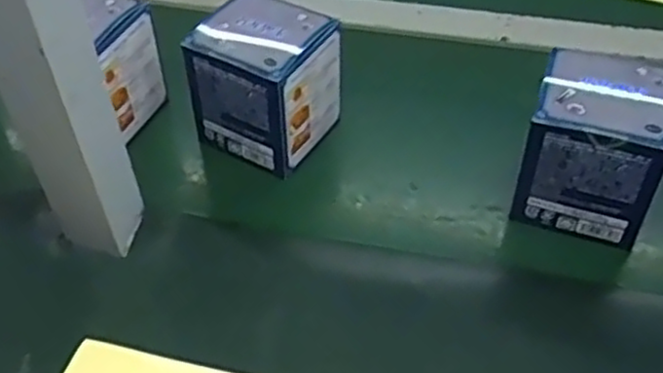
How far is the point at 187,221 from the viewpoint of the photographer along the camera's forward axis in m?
0.495

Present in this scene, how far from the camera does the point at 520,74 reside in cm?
62.0

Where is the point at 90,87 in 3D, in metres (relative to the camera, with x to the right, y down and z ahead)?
(-0.134, -0.055, 0.397)

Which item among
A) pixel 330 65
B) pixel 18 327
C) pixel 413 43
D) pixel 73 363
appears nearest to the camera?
pixel 73 363

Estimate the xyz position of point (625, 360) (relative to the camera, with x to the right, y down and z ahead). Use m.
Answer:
(0.173, 0.103, 0.431)

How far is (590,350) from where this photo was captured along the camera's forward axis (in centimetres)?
43.7

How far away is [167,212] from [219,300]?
0.254 feet

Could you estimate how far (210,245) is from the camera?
19.12 inches

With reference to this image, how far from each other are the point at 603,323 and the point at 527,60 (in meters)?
0.258

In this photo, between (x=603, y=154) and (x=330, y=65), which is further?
(x=330, y=65)

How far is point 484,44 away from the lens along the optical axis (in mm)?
635

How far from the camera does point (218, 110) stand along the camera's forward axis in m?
0.517

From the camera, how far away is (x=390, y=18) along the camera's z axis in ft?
2.243

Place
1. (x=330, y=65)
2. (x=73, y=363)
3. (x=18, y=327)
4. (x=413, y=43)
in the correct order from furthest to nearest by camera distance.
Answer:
(x=413, y=43) > (x=330, y=65) > (x=18, y=327) > (x=73, y=363)

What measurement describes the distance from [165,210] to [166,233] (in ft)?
0.060

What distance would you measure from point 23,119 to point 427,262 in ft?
0.848

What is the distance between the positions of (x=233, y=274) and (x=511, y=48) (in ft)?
1.073

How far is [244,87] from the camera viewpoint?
18.97 inches

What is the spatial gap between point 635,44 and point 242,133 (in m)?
0.365

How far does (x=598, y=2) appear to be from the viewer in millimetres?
706

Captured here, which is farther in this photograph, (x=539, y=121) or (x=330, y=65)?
(x=330, y=65)

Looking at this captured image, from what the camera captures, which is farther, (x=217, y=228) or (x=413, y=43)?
(x=413, y=43)

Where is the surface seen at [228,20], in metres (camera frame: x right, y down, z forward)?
(-0.071, -0.115, 0.495)
